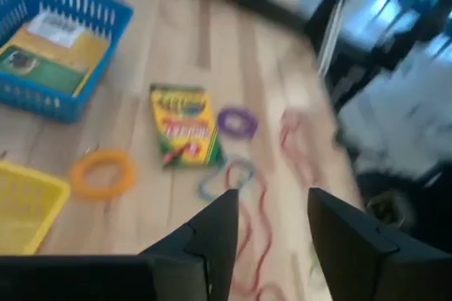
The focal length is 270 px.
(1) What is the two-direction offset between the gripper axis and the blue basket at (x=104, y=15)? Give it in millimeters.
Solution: left 178 / up 98
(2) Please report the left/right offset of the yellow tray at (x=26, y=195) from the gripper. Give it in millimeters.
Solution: left 166
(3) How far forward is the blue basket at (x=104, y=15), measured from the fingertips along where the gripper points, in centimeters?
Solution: 24.1
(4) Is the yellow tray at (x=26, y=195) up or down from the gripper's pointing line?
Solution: down
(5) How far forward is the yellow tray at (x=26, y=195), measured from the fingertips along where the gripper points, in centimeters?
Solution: 6.6
